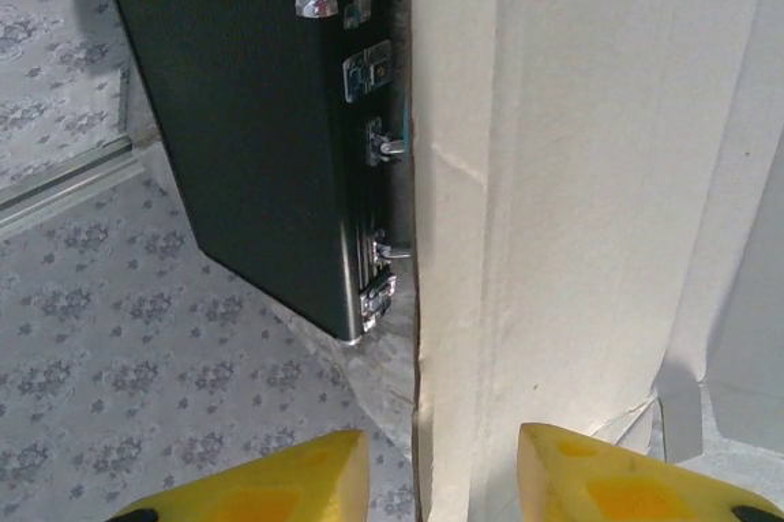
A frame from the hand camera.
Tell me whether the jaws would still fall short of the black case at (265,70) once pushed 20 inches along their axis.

no

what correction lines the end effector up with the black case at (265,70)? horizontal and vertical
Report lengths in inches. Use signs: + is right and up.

(-4.0, 1.4)

